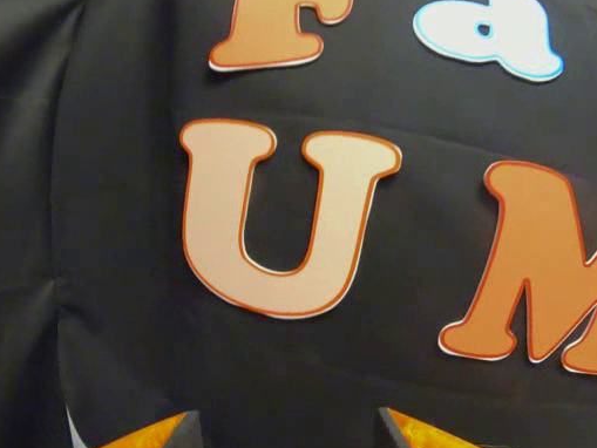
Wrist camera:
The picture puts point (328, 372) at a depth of 0.512 metres.
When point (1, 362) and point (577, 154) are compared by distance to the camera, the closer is point (577, 154).
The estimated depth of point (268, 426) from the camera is 0.538 metres.
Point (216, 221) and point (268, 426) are 0.396 metres apart.
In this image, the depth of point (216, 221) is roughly 0.576 metres.
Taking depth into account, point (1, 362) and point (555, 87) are 1.056 metres apart.
